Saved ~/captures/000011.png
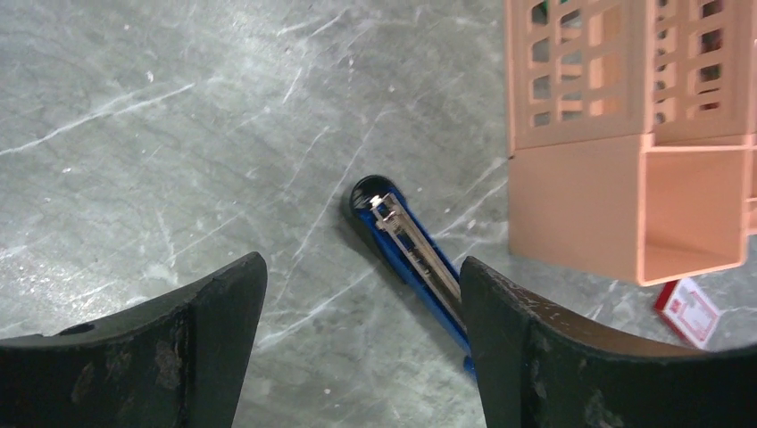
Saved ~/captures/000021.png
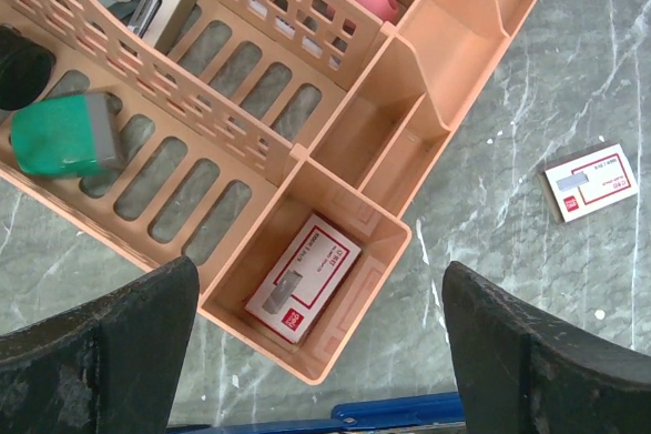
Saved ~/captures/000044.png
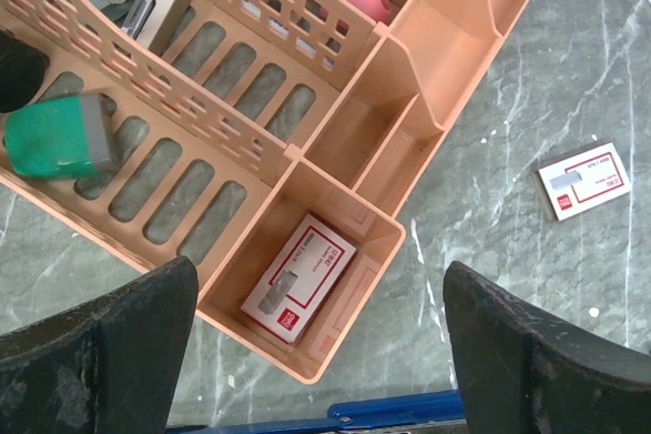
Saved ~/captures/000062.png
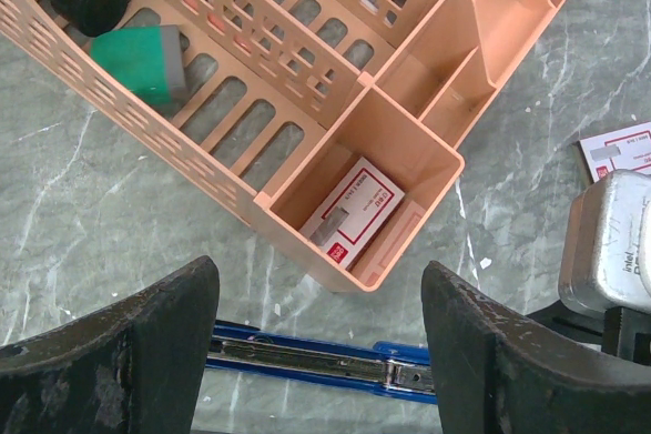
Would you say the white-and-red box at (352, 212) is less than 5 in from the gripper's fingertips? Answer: no
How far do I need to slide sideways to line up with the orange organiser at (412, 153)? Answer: 1.8 in right
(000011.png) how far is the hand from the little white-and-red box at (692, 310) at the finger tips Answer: 12.8 in
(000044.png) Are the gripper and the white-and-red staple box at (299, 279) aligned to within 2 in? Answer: no
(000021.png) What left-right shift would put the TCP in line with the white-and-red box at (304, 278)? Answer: 0.6 in left
